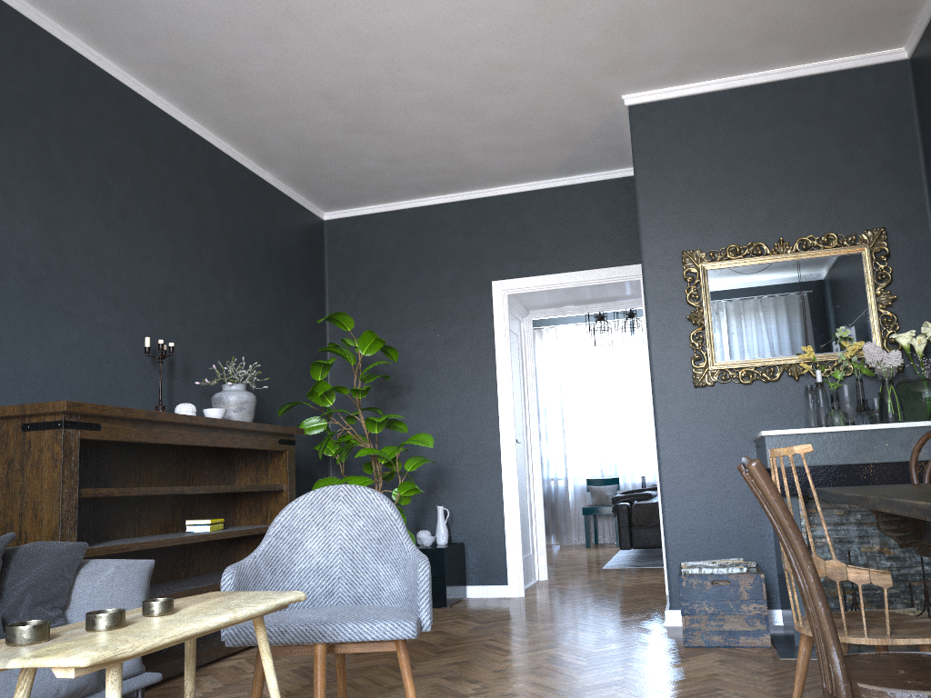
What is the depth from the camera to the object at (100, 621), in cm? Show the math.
Edge pixels: (6, 636), (173, 606)
Physical span across the line of sight ~ 33.1 cm
Span in pixels = sqrt((173 - 6)**2 + (636 - 606)**2) = 170 px
Focal length ~ 810 px
Depth = focal length * physical span / span in pixels = 810 * 33.1 / 170 = 157.7 cm
